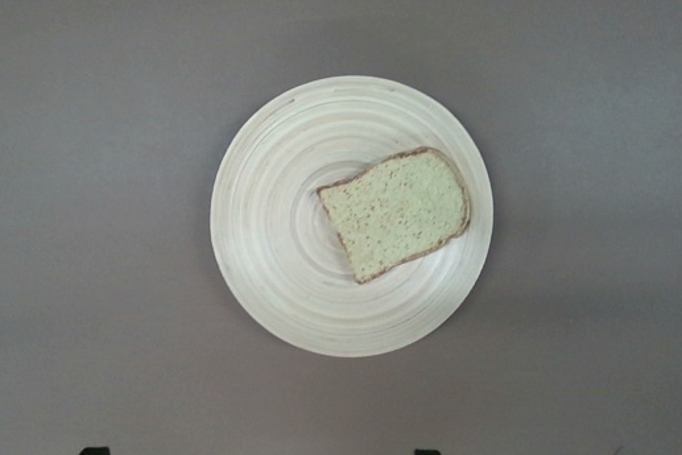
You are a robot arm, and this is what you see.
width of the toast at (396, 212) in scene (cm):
14
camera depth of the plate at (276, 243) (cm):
58
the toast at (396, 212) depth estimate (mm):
548
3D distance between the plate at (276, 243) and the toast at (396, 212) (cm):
14
